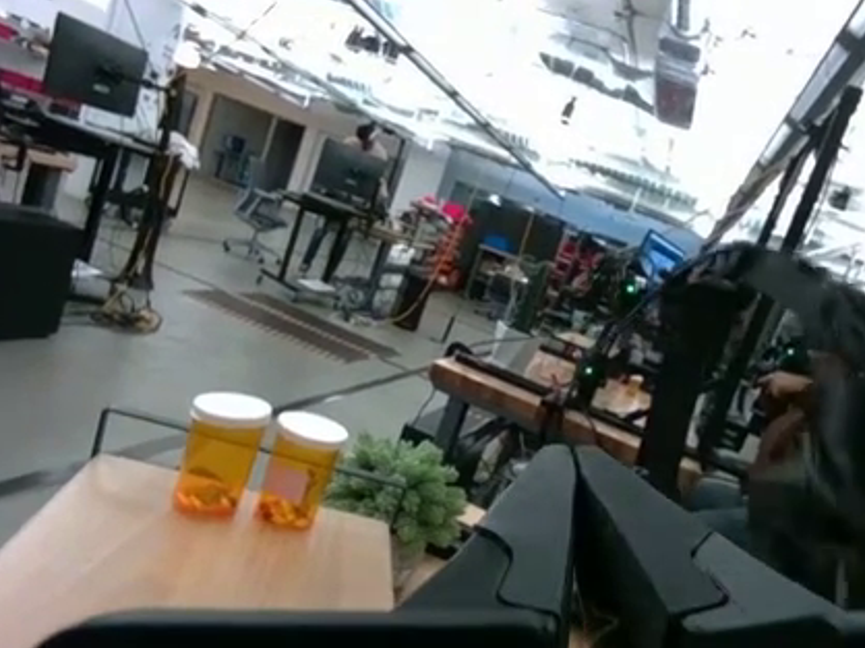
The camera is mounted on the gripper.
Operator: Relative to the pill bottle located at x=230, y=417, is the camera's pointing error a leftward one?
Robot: no
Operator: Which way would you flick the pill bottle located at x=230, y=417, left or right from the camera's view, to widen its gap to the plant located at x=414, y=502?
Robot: left
